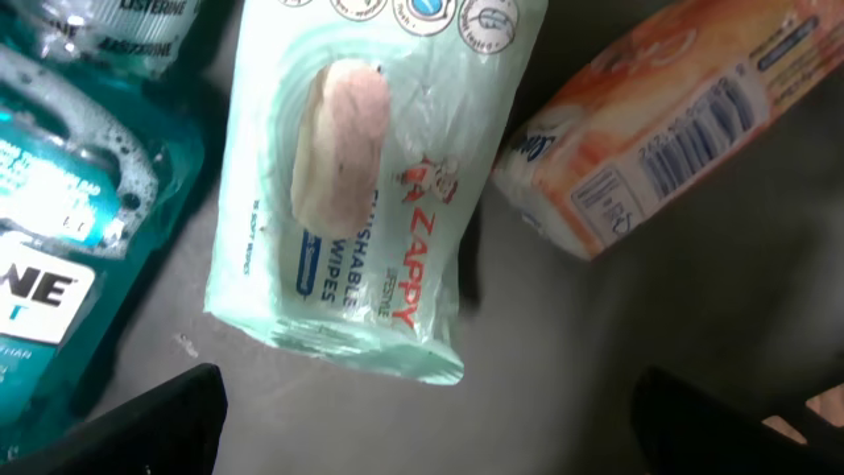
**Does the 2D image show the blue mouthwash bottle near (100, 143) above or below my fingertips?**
In the 2D image, the blue mouthwash bottle near (100, 143) is above the fingertips.

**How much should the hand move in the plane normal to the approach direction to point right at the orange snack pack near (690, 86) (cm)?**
Go 5.7 cm to the right and 6.2 cm up.

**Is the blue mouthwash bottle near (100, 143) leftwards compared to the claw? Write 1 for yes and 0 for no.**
1

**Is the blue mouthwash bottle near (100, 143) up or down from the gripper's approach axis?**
Go up.

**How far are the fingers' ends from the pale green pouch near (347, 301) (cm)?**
3.0 cm.

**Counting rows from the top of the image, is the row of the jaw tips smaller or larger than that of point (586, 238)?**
The row number is larger for the jaw tips.

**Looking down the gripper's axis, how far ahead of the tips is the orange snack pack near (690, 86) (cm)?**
About 2.3 cm, forward only.

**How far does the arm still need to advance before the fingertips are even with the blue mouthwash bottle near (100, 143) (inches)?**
1.0 in more.

